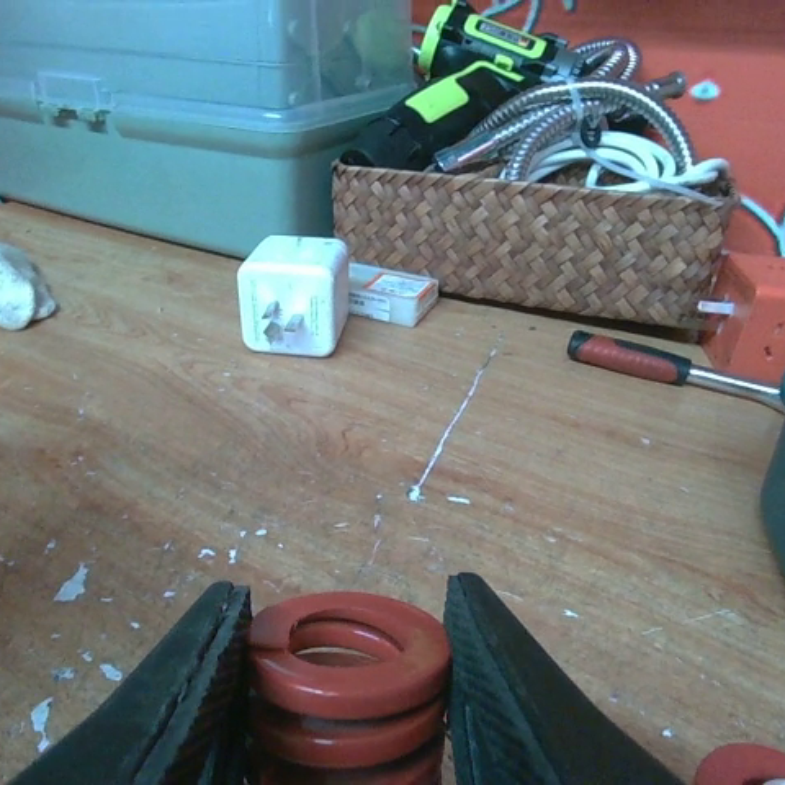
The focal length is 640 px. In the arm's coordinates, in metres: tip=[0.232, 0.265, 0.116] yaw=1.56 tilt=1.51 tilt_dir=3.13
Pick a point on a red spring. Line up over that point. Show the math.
Red spring: at (386, 666)
Going straight down, the gripper lands at: (348, 616)
Error right in the picture ~ 0.005 m
Error up in the picture ~ -0.013 m
Picture right, in the arm's axes = (cos(yaw), sin(yaw)) = (cos(1.56), sin(1.56)) = (0.011, 1.000)
Picture up, in the arm's axes = (-sin(yaw), cos(yaw)) = (-1.000, 0.011)
Move = error right * picture right + error up * picture up = 0.005 * (0.011, 1.000) + (-0.013) * (-1.000, 0.011) = (0.013, 0.005) m
New position = tip + move = (0.232, 0.265) + (0.013, 0.005) = (0.245, 0.270) m
Distance to move = sqrt(0.013**2 + 0.005**2) = 0.014 m
Lined up to begin with (within 0.02 m)? 0.014 < 0.02, so yes
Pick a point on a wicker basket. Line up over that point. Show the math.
Wicker basket: at (586, 252)
Going straight down, the gripper lands at: (348, 616)
Error right in the picture ~ 0.147 m
Error up in the picture ~ 0.324 m
Picture right, in the arm's axes = (cos(yaw), sin(yaw)) = (cos(1.56), sin(1.56)) = (0.011, 1.000)
Picture up, in the arm's axes = (-sin(yaw), cos(yaw)) = (-1.000, 0.011)
Move = error right * picture right + error up * picture up = 0.147 * (0.011, 1.000) + 0.324 * (-1.000, 0.011) = (-0.322, 0.151) m
New position = tip + move = (0.232, 0.265) + (-0.322, 0.151) = (-0.090, 0.416) m
Distance to move = sqrt((-0.322)**2 + 0.151**2) = 0.356 m
Lined up to begin with (within 0.02 m)? 0.356 >= 0.02, so no
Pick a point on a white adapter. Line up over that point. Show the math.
White adapter: at (291, 278)
Going straight down, the gripper lands at: (348, 616)
Error right in the picture ~ -0.034 m
Error up in the picture ~ 0.274 m
Picture right, in the arm's axes = (cos(yaw), sin(yaw)) = (cos(1.56), sin(1.56)) = (0.011, 1.000)
Picture up, in the arm's axes = (-sin(yaw), cos(yaw)) = (-1.000, 0.011)
Move = error right * picture right + error up * picture up = -0.034 * (0.011, 1.000) + 0.274 * (-1.000, 0.011) = (-0.274, -0.031) m
New position = tip + move = (0.232, 0.265) + (-0.274, -0.031) = (-0.042, 0.234) m
Distance to move = sqrt((-0.274)**2 + (-0.031)**2) = 0.276 m
Lined up to begin with (within 0.02 m)? 0.276 >= 0.02, so no
